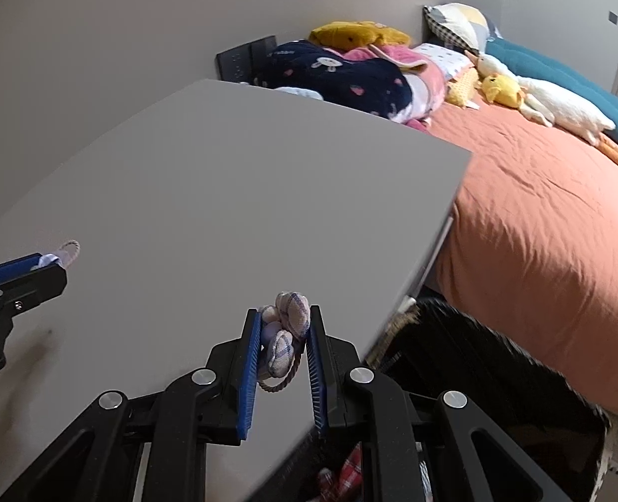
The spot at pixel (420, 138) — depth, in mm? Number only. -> 329
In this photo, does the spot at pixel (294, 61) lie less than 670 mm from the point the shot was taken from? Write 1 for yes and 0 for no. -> 1
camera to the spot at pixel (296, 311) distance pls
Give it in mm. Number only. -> 107
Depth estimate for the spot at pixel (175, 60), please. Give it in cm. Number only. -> 43.7
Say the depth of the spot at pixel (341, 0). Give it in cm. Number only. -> 68.4
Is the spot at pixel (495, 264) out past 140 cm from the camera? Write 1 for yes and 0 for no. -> 0
